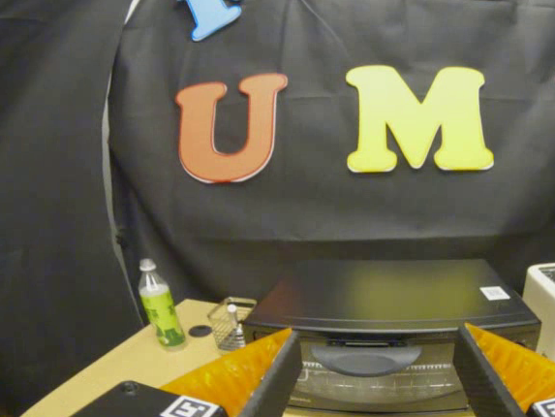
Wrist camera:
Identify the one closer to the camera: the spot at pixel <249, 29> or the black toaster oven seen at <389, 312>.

black toaster oven seen at <389, 312>

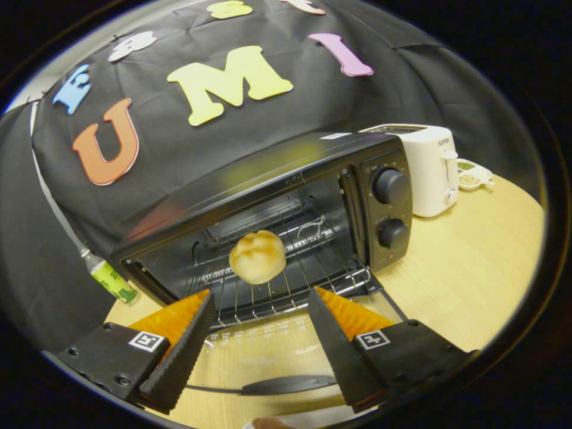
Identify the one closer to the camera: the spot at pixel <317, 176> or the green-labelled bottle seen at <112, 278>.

spot at pixel <317, 176>

